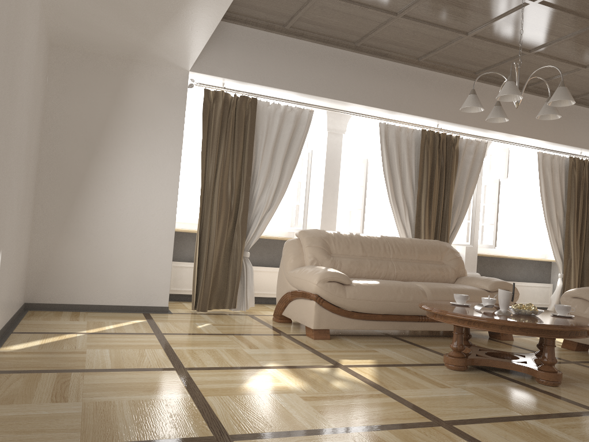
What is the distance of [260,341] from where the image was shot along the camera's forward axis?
12.4 ft

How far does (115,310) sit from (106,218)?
0.83m

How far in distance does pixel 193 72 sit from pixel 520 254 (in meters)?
5.52

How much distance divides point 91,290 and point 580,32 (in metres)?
5.02

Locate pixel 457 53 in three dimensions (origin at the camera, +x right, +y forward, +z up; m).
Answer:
(1.74, 5.44, 1.79)

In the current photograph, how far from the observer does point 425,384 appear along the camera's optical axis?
2.94m

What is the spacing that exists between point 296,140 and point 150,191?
165cm

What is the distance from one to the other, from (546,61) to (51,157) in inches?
199

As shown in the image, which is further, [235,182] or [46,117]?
[235,182]

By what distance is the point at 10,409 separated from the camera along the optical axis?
2.03 metres

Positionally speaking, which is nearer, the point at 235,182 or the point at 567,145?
the point at 235,182

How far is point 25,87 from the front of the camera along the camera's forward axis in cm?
324

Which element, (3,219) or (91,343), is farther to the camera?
(91,343)

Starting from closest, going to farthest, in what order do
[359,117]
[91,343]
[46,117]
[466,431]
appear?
[466,431]
[91,343]
[46,117]
[359,117]

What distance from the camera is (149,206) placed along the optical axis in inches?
186

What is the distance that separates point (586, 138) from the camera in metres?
6.81

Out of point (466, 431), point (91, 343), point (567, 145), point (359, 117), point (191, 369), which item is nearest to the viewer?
point (466, 431)

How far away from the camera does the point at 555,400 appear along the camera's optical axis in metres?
2.80

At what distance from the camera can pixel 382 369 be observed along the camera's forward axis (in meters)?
3.22

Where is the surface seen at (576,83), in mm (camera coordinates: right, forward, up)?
(3349, 6054, 1635)

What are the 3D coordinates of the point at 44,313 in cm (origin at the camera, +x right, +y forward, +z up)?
(-207, 422, -77)

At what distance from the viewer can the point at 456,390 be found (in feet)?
9.35

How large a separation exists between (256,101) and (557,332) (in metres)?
3.49
